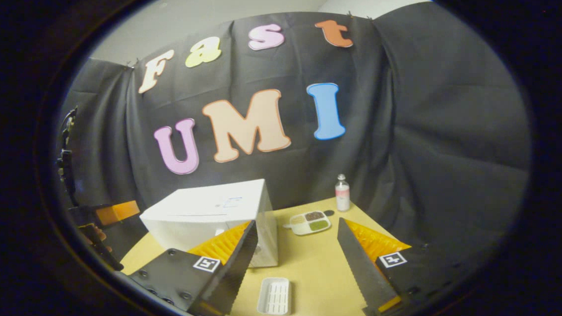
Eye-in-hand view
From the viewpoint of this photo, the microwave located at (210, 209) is 400 millimeters away.
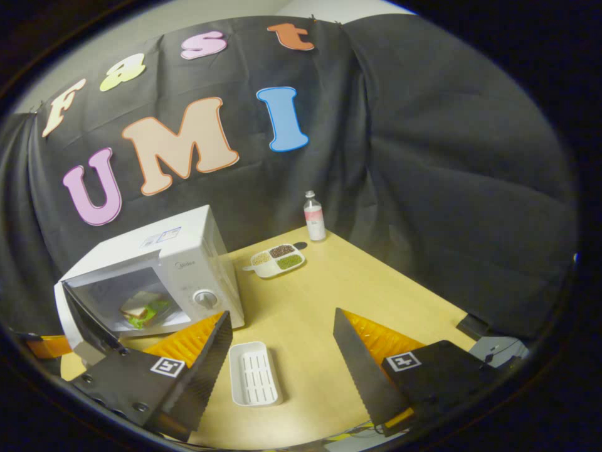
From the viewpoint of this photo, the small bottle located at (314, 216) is 702 millimeters away.
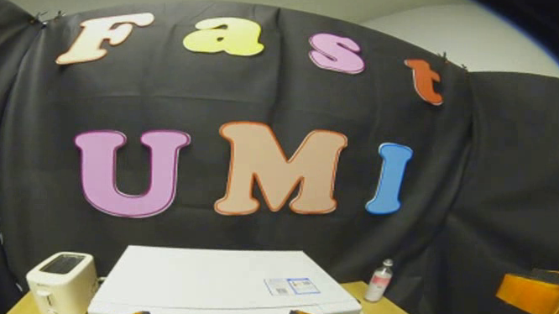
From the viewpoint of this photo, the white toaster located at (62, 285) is 363 millimeters away.
